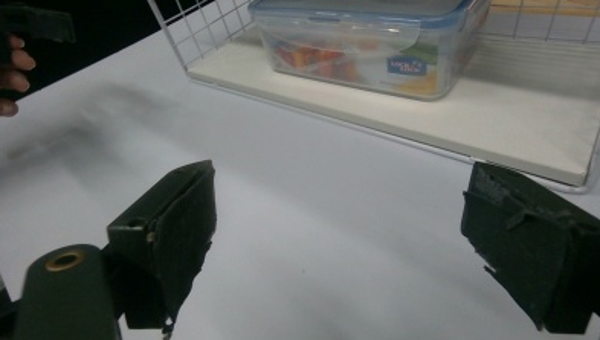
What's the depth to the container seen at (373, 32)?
Approximately 23.6 centimeters.

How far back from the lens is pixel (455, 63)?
Roughly 24.4 centimeters from the viewpoint.

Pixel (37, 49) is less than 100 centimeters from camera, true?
yes

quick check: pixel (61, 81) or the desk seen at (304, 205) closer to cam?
The desk seen at (304, 205), by the look of it.

